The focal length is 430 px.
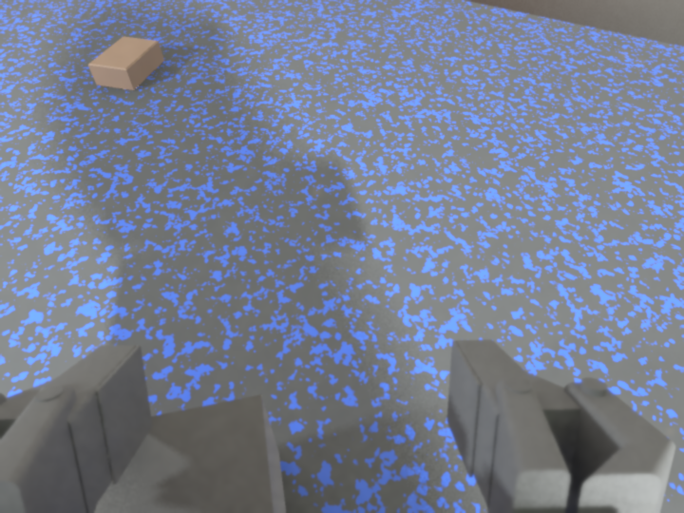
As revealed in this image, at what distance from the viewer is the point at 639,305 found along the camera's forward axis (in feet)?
0.711

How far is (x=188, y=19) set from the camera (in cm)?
42.3

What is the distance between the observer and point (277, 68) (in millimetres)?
364

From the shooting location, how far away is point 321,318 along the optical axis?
207mm

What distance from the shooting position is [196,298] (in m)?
0.213

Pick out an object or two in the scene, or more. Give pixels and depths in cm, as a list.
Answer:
- block (126, 63): 32.8 cm

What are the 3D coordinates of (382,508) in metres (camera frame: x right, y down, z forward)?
(0.015, 0.092, 0.156)

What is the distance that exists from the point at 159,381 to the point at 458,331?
0.137m

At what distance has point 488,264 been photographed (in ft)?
0.759

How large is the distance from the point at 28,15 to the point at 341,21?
30.6 cm

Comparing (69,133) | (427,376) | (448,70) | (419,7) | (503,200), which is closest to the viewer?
(427,376)

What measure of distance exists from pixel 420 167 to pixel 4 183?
260 mm

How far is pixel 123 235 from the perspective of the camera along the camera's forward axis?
0.239m

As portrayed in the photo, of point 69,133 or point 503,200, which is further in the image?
point 69,133

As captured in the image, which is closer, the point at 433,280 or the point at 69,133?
the point at 433,280

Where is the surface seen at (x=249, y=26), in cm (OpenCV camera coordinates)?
(-9.0, -22.3, 41.7)

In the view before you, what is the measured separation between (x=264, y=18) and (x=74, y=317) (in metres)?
0.352

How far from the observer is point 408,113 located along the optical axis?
1.064ft
